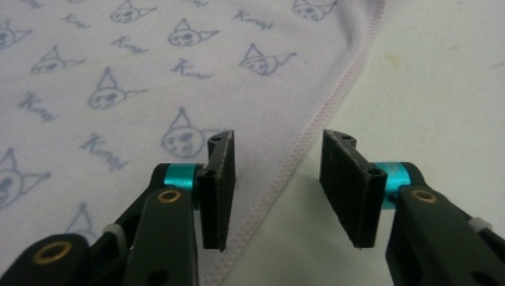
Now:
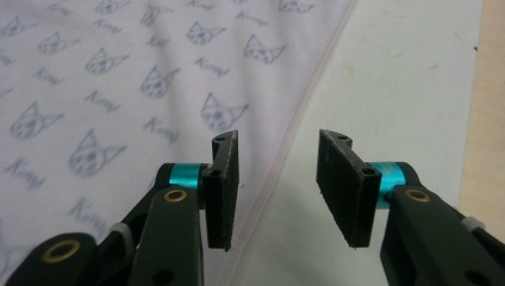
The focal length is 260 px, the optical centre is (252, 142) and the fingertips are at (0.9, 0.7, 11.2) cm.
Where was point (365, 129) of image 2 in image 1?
[407, 132]
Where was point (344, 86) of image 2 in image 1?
[385, 80]
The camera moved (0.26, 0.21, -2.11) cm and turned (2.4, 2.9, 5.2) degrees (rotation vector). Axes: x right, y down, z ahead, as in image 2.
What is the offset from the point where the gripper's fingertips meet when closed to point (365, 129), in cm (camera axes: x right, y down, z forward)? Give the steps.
In image 1: (407, 132)
Lens distortion: small
With the camera's turn undone = (407, 132) rotated by (-2.4, -2.9, -5.2) degrees = (388, 130)
Parallax in x = 388 − 365 = 23 px
Pixels from centre = 388 − 252 = 136 px
Depth = (focal length × move right − pixels from centre × move ahead) ÷ parallax = (260 × 0.26 − 136 × (-2.11)) ÷ 23 = (67.6 − (-286.96)) ÷ 23 = 354.56 ÷ 23 = 15.4 cm
Right of the camera = (x − centre x) × depth ÷ focal length = (365 − 252) × 15.4 ÷ 260 = 6.7 cm
Down from the camera = (y − centre y) × depth ÷ focal length = (129 − 142) × 15.4 ÷ 260 = -0.8 cm
From the fingertips = (right, down, depth) − fingertips = (6.7, -0.8, 15.4) − (0.9, 0.7, 11.2) = (5.8, -1.5, 4.2) cm
Would closing now pinch that exact spot? no
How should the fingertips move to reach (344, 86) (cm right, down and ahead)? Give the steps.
In image 1: (385, 80)
Lens distortion: small
With the camera's turn undone = (385, 80) rotated by (-2.4, -2.9, -5.2) degrees = (362, 82)
Parallax in x = 362 − 344 = 18 px
Pixels from centre = 362 − 252 = 110 px
Depth = (focal length × move right − pixels from centre × move ahead) ÷ parallax = (260 × 0.26 − 110 × (-2.11)) ÷ 18 = (67.6 − (-232.1)) ÷ 18 = 299.7 ÷ 18 = 16.6 cm
Right of the camera = (x − centre x) × depth ÷ focal length = (344 − 252) × 16.6 ÷ 260 = 5.9 cm
Down from the camera = (y − centre y) × depth ÷ focal length = (86 − 142) × 16.6 ÷ 260 = -3.6 cm
From the fingertips = (right, down, depth) − fingertips = (5.9, -3.6, 16.6) − (0.9, 0.7, 11.2) = (5.0, -4.3, 5.4) cm
Would closing now pinch that exact spot? no
